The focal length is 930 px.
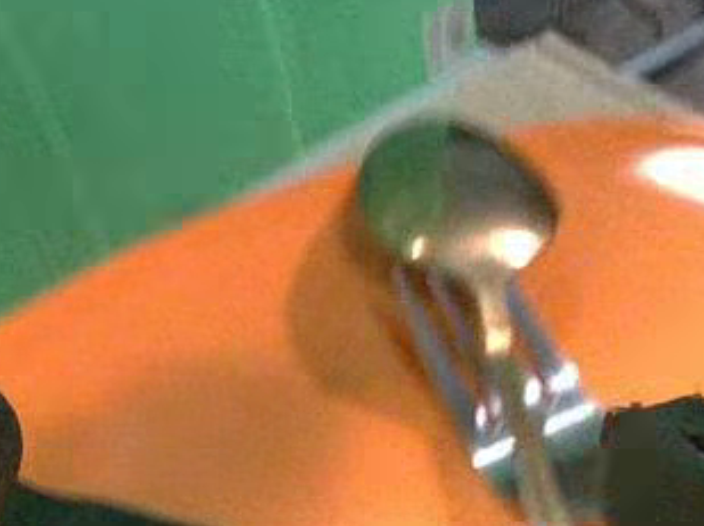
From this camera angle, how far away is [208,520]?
188 mm

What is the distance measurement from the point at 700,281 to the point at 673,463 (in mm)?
123

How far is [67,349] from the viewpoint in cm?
22.5

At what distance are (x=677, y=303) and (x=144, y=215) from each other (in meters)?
0.164

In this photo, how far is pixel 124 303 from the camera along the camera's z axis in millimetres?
233

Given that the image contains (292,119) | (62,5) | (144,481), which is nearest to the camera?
(144,481)

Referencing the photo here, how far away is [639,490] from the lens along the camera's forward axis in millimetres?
97

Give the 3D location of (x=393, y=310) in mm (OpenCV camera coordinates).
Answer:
(9, 11, 213)

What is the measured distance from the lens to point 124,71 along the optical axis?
27.0 cm

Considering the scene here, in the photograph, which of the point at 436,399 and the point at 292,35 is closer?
the point at 436,399

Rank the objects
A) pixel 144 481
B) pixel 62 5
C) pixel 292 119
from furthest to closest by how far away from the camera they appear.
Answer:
pixel 292 119
pixel 62 5
pixel 144 481

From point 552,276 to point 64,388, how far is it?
0.116m

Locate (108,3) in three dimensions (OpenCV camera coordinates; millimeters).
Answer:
(-68, -72, 257)

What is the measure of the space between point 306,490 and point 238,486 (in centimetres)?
1.5

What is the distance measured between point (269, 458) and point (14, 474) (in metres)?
0.100

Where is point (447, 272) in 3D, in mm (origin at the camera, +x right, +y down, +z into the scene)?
(20, 2, 203)

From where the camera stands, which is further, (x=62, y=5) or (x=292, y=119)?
(x=292, y=119)

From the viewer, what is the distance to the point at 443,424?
193mm

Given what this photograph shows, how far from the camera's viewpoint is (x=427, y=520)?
0.590 feet

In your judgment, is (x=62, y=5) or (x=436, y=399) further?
(x=62, y=5)

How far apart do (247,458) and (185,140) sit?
5.12 inches

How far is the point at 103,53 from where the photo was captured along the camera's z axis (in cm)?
26.3

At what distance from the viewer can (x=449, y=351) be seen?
19.8 cm
